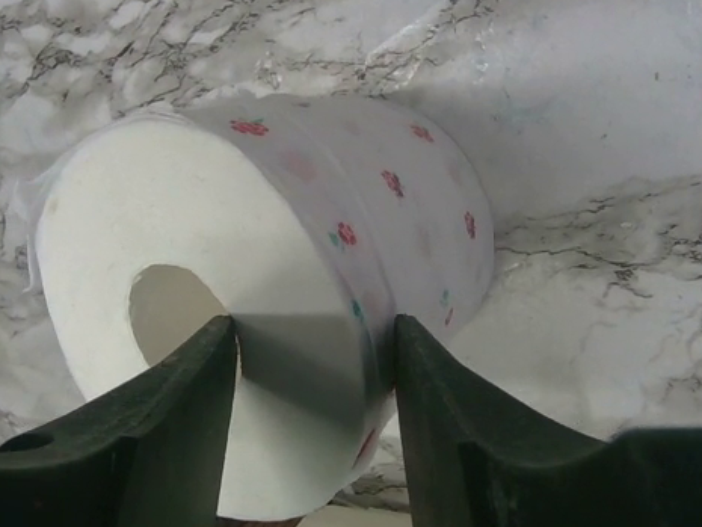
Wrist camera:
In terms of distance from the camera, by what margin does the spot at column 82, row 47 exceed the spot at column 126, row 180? 5.8 in.
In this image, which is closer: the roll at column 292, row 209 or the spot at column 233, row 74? The roll at column 292, row 209.
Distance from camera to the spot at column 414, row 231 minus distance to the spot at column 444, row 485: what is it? 3.3 in.
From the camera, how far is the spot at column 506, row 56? 8.1 in.
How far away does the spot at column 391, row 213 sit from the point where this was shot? 6.3 in.
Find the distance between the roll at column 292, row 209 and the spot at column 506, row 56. 4.7 in.
